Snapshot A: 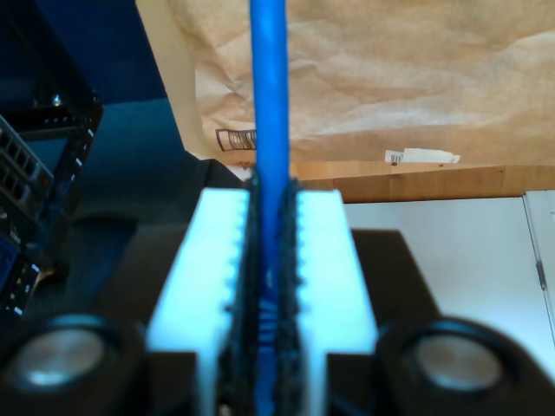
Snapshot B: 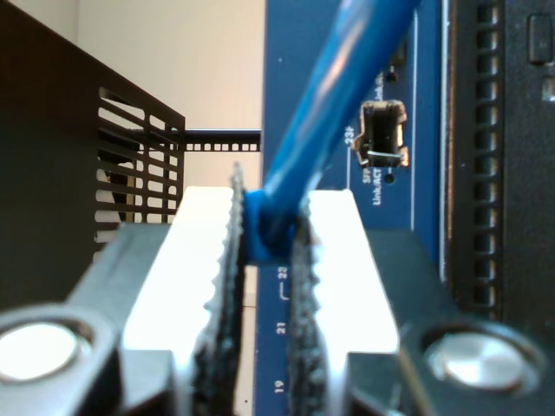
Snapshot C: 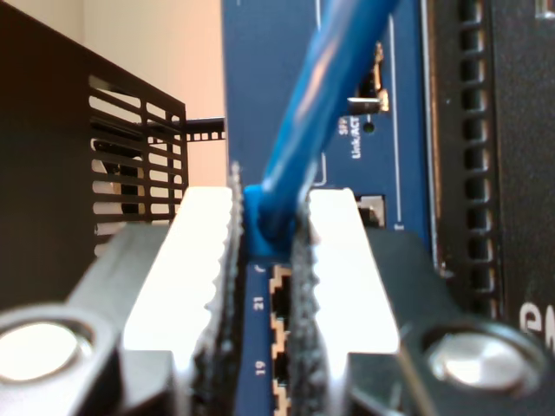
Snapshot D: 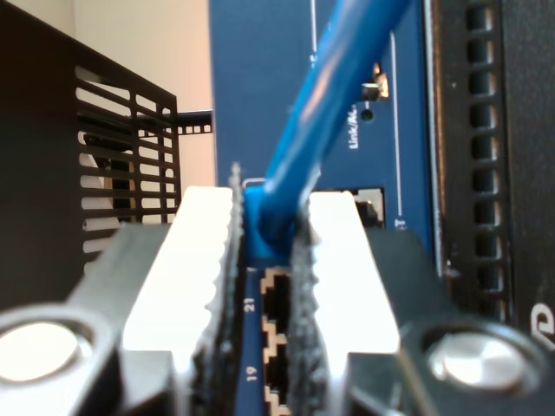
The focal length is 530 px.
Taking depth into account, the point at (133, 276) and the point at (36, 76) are 29.1 centimeters apart.
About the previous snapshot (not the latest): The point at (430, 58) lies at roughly 10.8 centimeters from the camera.
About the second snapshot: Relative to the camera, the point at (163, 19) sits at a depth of 224.9 centimeters.
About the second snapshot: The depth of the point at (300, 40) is 14.1 centimeters.
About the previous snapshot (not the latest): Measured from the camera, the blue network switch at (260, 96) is 12.4 centimeters away.
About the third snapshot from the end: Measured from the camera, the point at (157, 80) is 221.6 centimeters away.
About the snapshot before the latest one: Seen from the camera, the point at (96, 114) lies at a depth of 38.8 centimeters.
